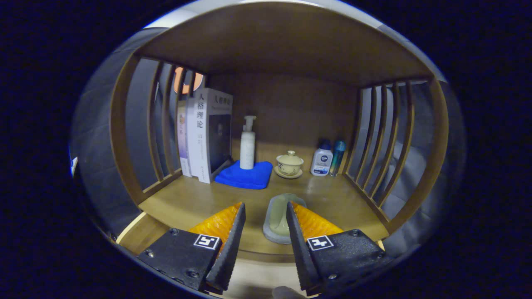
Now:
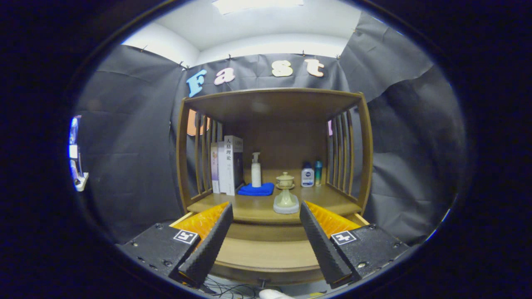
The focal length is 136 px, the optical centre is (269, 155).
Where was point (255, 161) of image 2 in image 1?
[247, 129]
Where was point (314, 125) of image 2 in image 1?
[341, 90]
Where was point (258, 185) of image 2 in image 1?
[249, 166]
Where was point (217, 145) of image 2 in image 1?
[187, 105]
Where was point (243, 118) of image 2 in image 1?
[236, 65]
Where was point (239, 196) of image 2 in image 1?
[216, 186]
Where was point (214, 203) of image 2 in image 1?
[175, 198]
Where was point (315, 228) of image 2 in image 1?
on the gripper
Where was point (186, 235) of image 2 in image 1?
on the gripper
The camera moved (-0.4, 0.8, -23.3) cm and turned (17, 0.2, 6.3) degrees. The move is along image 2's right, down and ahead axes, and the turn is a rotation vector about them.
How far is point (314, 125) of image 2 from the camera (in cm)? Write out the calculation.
Match in image 1: (341, 90)
Lens distortion: too large to triangulate
Depth ≈ 66.4 cm
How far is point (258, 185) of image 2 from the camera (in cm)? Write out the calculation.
Match in image 1: (249, 166)
Lens distortion: too large to triangulate
Depth ≈ 62.9 cm
